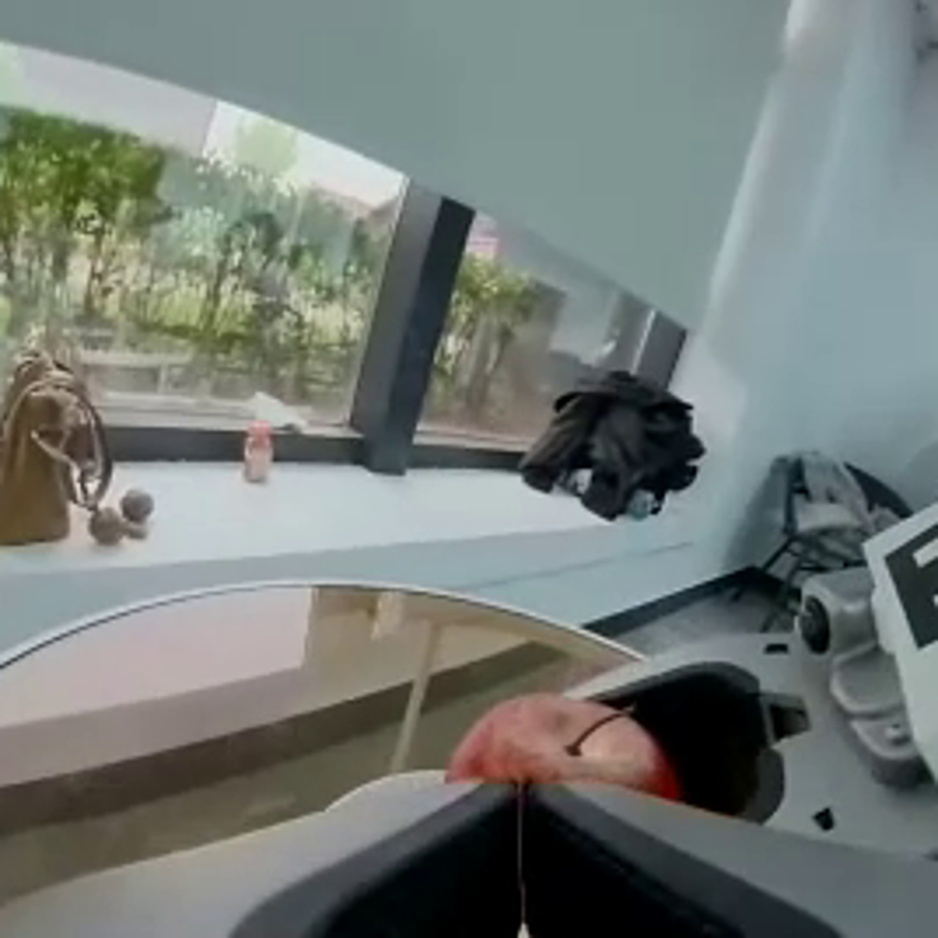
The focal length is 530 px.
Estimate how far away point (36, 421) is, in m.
0.399
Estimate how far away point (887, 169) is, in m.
1.818
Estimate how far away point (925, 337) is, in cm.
208.6
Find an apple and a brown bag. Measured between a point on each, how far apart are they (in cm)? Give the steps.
Apple: at (526, 743), depth ~ 16.4 cm
Brown bag: at (47, 460), depth ~ 42.4 cm
Offset in the image plane ~ 50.3 cm
Depth offset = 42.4 - 16.4 = 26.0 cm
Straight-line distance = sqrt(offset in the image plane**2 + depth offset**2) = sqrt(50.3**2 + 26.0**2) = 56.6 cm
